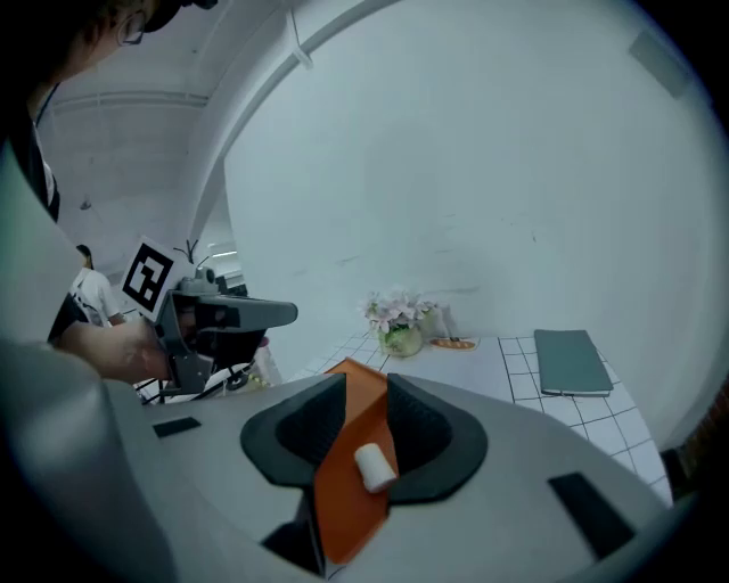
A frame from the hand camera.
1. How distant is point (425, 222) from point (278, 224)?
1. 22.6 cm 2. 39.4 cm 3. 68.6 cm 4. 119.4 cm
3
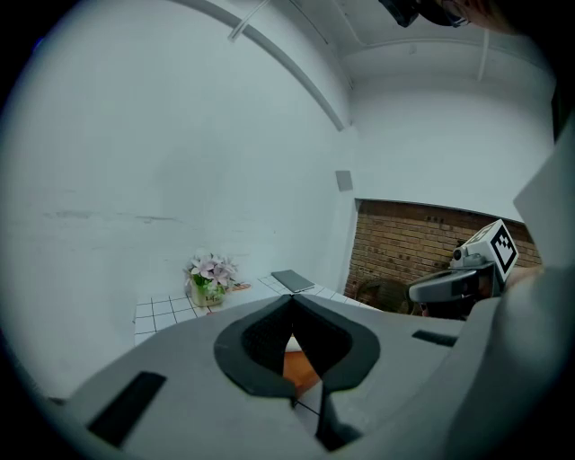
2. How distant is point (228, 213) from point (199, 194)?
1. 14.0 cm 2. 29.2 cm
1
